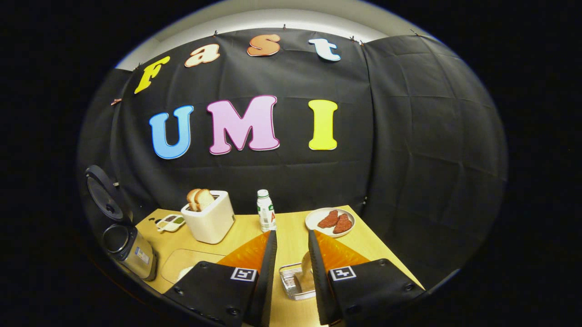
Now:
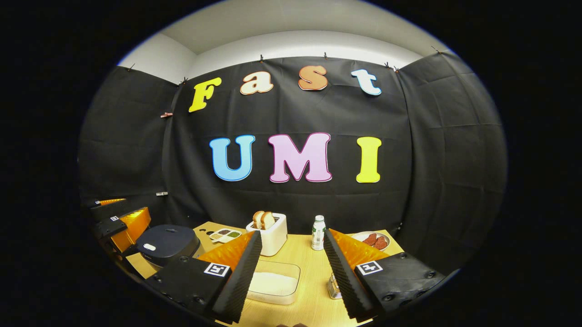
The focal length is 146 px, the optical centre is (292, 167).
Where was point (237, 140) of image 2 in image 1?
[175, 112]
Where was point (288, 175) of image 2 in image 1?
[229, 144]
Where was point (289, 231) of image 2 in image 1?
[236, 212]
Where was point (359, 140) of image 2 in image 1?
[311, 102]
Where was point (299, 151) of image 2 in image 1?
[240, 116]
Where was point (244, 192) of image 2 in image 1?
[186, 170]
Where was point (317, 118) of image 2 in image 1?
[263, 82]
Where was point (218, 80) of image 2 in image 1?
[167, 58]
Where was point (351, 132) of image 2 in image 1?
[302, 95]
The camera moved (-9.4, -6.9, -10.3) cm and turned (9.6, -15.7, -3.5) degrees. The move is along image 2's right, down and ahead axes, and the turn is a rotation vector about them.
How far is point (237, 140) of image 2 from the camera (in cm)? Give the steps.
In image 1: (175, 112)
Lens distortion: too large to triangulate
Estimated depth ≈ 86.8 cm
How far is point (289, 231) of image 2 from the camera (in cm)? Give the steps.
In image 1: (236, 212)
Lens distortion: too large to triangulate
Estimated depth ≈ 85.8 cm
